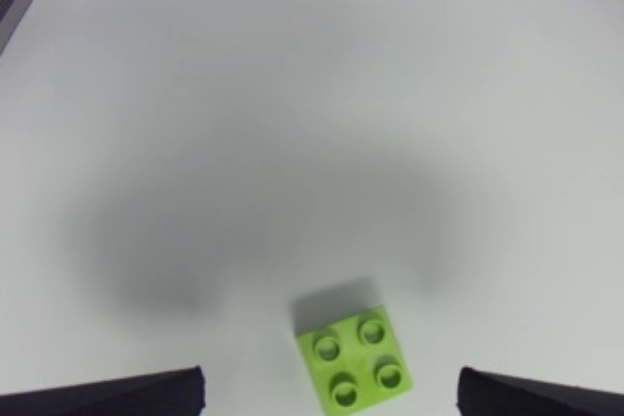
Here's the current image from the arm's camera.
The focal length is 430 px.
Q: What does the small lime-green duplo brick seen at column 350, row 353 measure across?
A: About 1.2 inches.
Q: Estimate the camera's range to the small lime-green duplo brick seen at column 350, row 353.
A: About 5.6 inches.
